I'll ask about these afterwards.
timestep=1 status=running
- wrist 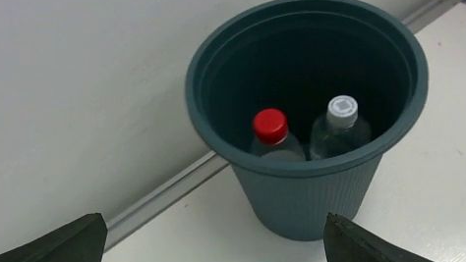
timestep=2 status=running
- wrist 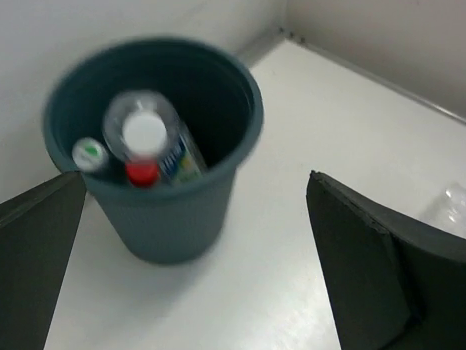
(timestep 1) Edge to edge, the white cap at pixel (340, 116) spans 3.0 centimeters.
